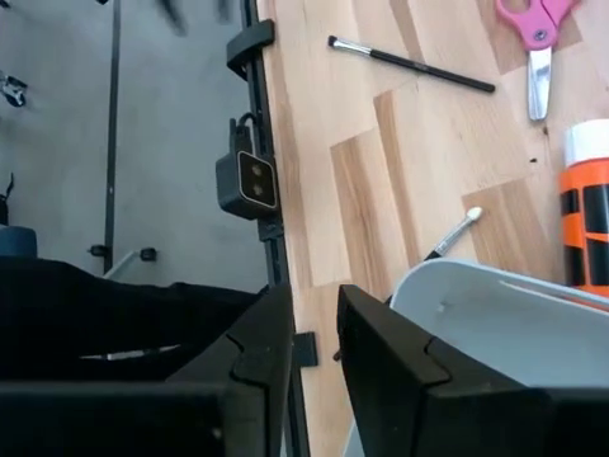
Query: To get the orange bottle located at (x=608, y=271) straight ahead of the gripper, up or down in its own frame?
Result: down
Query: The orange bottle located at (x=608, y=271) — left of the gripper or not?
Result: no
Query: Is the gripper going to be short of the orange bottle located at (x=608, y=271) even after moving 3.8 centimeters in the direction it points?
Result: yes
